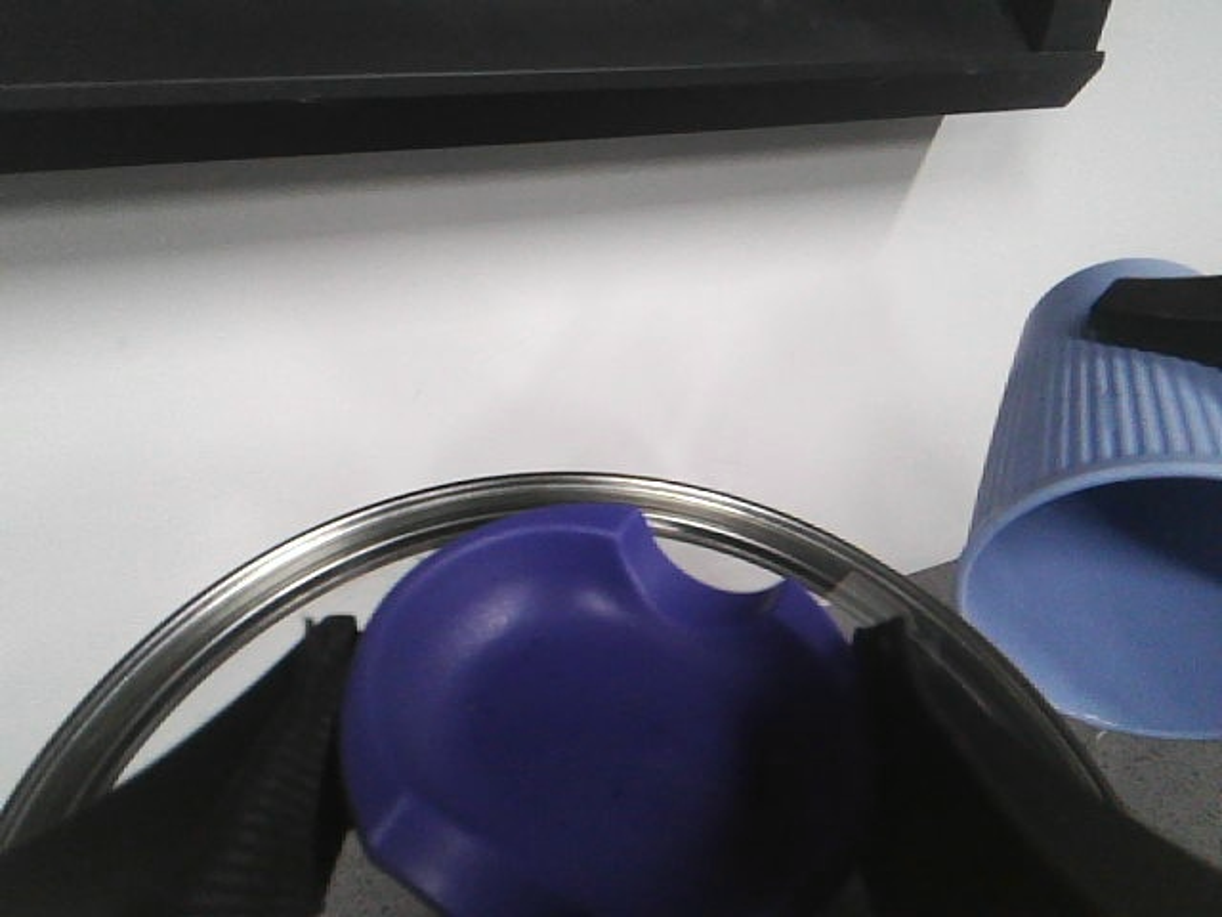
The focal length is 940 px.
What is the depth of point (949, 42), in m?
0.373
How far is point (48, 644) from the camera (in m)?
0.360
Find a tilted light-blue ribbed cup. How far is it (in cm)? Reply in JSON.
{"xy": [1108, 518], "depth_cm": 25.9}
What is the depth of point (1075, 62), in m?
0.386
